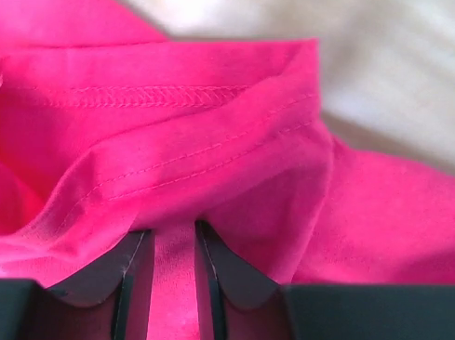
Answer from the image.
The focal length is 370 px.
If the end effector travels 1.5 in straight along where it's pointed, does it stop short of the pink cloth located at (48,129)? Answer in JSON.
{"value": false}
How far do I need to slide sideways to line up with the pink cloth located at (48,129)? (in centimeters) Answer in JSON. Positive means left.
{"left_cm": 4.7}
